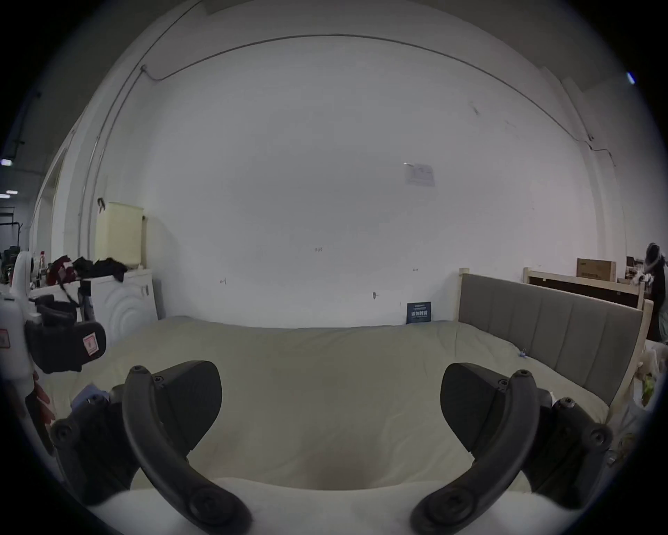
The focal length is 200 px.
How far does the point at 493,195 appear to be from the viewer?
115.5 centimetres

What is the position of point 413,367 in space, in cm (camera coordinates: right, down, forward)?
(29.8, 37.7, 64.8)

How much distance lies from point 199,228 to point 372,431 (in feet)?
4.726

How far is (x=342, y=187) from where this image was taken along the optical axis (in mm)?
1144

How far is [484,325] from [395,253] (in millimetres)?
679

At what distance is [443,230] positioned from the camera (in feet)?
3.842

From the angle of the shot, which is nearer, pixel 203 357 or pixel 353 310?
pixel 203 357

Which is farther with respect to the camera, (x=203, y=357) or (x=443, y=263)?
(x=443, y=263)

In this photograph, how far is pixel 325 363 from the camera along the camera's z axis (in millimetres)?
725

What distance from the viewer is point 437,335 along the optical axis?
90.0cm

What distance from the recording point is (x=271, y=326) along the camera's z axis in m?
1.185

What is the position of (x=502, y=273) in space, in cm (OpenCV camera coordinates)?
(134.0, 4.7, 120.1)

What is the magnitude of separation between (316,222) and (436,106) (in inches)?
54.58

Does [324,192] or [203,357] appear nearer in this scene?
[203,357]

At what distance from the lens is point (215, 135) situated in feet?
3.578

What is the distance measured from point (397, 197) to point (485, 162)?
36.35 inches

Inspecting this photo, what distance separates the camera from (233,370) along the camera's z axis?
616mm

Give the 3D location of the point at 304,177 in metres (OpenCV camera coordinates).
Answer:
(-0.183, -0.559, 1.135)

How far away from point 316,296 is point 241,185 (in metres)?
0.868

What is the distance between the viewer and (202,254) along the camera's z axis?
3.781 ft

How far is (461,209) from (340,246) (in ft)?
2.961
